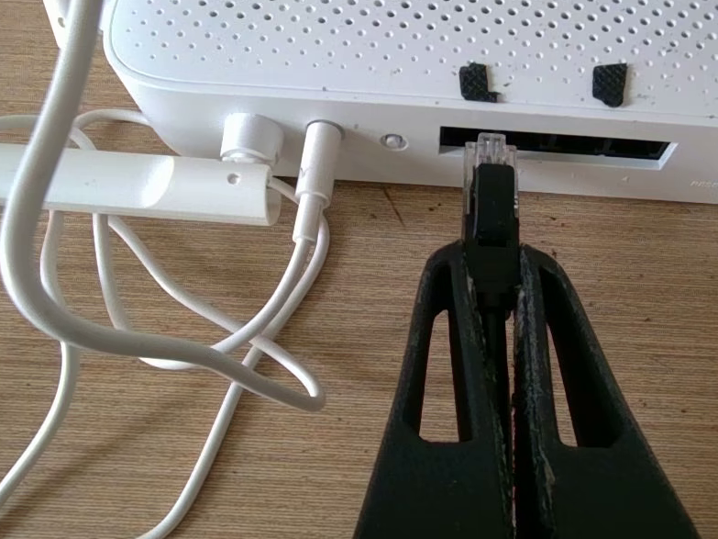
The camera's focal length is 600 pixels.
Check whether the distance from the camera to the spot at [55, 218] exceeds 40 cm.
No
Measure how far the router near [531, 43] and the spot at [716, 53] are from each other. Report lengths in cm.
Roughly 4.5 cm
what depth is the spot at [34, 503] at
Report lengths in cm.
Roughly 14.6 cm
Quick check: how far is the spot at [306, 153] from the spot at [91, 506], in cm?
Roughly 9.6 cm
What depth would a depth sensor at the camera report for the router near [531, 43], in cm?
Roughly 14.0 cm
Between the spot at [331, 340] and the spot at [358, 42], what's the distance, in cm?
Roughly 7.3 cm
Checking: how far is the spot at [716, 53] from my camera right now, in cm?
Roughly 13.4 cm
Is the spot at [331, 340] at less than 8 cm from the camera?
No
